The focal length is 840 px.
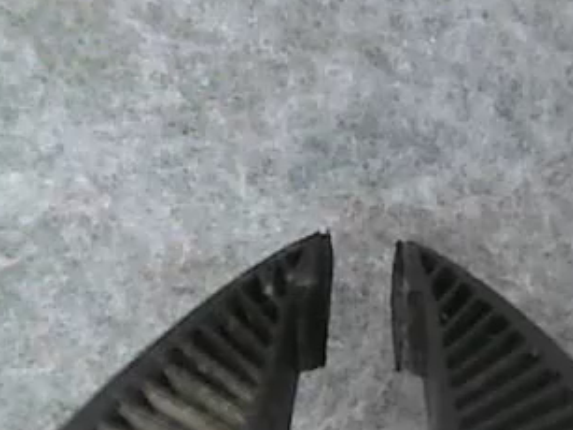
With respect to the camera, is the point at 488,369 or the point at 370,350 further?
the point at 370,350

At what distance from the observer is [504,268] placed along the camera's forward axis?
13.7 centimetres

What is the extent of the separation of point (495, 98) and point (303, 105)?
3.2 cm

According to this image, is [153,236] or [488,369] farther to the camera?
[153,236]

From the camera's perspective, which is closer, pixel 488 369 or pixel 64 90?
pixel 488 369

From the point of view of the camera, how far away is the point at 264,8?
0.460 ft

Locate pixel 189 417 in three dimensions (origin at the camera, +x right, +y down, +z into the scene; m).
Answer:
(-0.010, 0.022, 0.097)

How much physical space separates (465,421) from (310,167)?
0.184 feet

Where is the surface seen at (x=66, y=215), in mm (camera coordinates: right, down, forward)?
(-34, 0, 143)

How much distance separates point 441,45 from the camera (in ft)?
0.452

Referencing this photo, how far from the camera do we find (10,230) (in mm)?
143

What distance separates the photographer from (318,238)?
0.436 ft

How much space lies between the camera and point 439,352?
0.350 ft

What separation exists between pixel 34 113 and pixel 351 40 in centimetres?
5.2

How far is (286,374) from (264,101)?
50mm

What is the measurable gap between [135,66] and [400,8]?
0.146 feet

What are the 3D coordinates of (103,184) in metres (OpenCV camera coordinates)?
(-0.029, -0.005, 0.142)

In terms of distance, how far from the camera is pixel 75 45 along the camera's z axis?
0.467 feet

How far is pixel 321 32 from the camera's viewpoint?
0.139m

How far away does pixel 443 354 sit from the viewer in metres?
0.106
